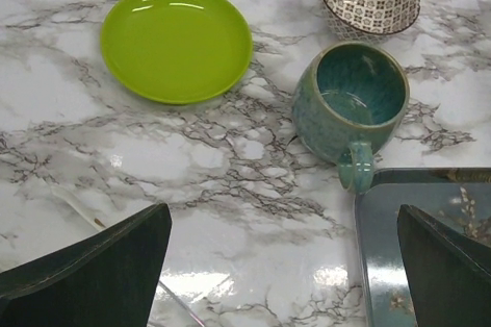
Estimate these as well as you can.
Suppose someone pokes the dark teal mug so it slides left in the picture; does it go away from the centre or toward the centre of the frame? toward the centre
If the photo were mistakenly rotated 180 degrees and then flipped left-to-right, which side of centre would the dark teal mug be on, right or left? right
